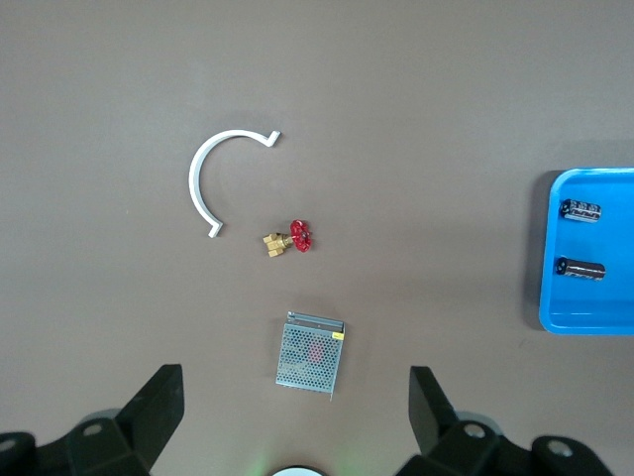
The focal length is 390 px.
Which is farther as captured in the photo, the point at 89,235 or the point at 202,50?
the point at 89,235

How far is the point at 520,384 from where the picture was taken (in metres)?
0.66

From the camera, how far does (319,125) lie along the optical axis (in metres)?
0.60

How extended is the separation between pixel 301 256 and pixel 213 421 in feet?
1.17

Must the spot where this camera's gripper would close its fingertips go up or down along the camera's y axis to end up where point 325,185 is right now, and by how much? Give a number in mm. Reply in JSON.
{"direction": "up", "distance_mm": 153}

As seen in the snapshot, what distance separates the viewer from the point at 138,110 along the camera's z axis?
0.61 metres

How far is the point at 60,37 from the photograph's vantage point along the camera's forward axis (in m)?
0.60

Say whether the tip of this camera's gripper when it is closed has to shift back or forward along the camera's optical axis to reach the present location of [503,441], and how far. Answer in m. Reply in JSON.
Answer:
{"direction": "back", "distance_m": 0.059}

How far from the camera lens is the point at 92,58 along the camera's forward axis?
1.979 ft

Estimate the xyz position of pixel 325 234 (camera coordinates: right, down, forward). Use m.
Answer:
(0.009, -0.013, 0.635)

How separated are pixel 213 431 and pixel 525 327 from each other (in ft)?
1.93

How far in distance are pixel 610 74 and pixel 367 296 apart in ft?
1.65

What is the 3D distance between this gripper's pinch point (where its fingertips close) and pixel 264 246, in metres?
0.49

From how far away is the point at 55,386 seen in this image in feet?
2.32

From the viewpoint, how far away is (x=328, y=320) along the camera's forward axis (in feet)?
2.15

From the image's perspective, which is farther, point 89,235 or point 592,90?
point 89,235

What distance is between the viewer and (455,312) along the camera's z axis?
2.127 ft

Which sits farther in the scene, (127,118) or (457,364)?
(457,364)

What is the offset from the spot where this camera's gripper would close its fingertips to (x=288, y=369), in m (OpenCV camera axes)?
(-0.042, 0.151, 0.479)

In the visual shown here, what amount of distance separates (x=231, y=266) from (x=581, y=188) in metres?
0.58

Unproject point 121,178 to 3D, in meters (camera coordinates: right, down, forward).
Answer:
(-0.331, -0.105, 0.635)

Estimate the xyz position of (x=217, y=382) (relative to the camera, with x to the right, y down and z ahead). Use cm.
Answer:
(-18.5, 25.3, 69.1)

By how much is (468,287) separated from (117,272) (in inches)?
23.64

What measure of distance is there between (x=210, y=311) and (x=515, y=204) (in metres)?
0.54

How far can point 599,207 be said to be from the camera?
0.58 m
